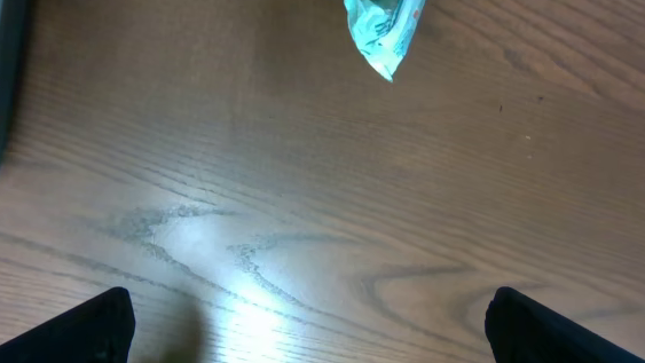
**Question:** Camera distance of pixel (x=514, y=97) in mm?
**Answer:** 327

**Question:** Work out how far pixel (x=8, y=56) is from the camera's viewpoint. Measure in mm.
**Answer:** 244

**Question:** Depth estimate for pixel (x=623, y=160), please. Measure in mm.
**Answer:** 356

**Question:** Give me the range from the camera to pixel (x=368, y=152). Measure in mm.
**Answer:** 316

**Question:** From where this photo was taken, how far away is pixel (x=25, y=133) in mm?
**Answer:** 271

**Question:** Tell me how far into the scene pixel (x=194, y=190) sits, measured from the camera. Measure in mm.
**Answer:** 299

